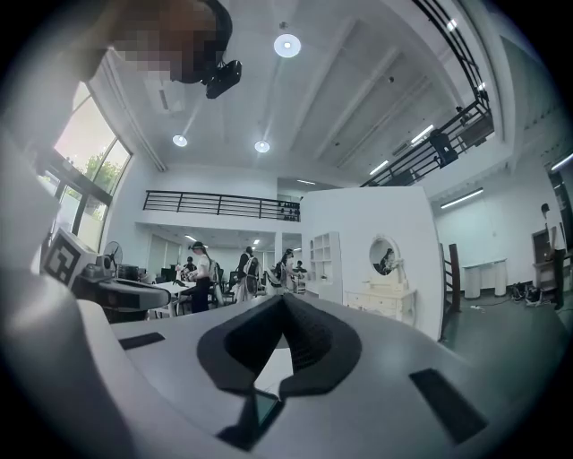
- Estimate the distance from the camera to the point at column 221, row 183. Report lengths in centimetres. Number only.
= 458
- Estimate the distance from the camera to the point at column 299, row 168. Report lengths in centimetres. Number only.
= 554
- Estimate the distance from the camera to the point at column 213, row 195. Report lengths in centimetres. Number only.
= 431
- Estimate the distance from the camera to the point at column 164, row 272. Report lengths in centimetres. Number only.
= 444
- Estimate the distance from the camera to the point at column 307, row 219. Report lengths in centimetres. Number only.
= 440
